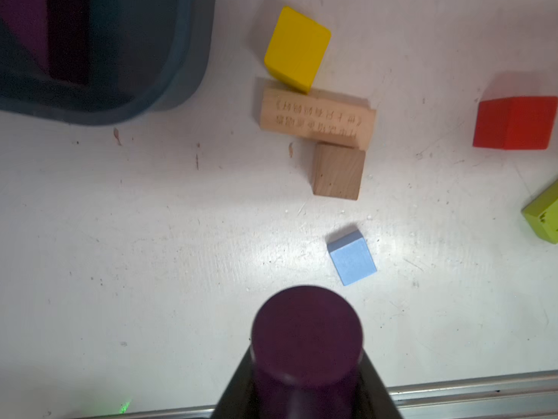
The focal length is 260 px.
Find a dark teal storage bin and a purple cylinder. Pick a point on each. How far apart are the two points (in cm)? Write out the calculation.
Dark teal storage bin: at (149, 25), depth ≈ 16.0 cm
Purple cylinder: at (306, 326), depth ≈ 6.6 cm
Gap across the image ≈ 16.8 cm
Depth gap = 16.0 - 6.6 = 9.4 cm
Distance = √(gap across the image² + depth gap²) = √(16.8² + 9.4²) = 19.3 cm
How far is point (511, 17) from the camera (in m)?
0.167
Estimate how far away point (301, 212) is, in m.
0.197
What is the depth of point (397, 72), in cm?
17.4
